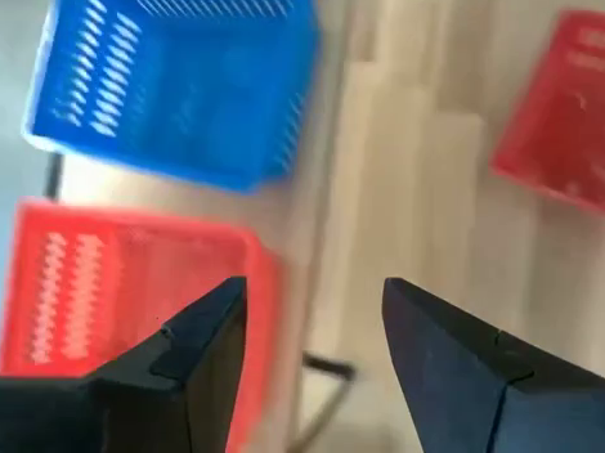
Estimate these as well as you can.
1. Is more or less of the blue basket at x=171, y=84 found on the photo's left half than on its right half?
more
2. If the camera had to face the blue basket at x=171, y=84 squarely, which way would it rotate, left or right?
left
